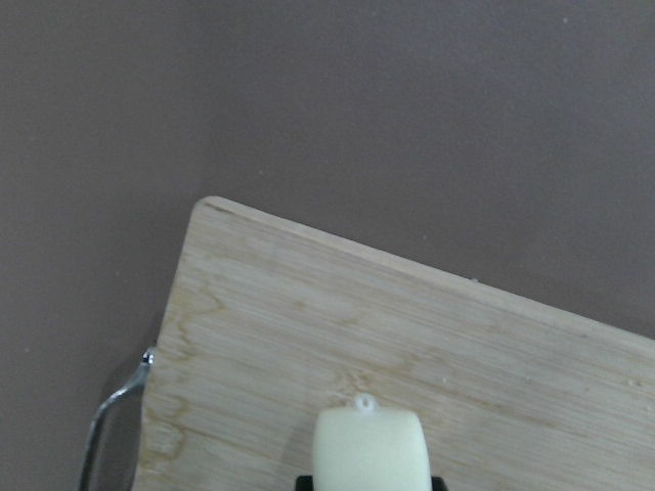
Measured from the camera, the spot at pixel (297,248) is 165 millimetres away.
The range from the camera to the spot at pixel (260,425) is 176 millimetres.
Seen from the camera, the spot at pixel (459,196) lies at a depth of 177 millimetres.
The range from the camera to the spot at pixel (442,183) is 176 millimetres.
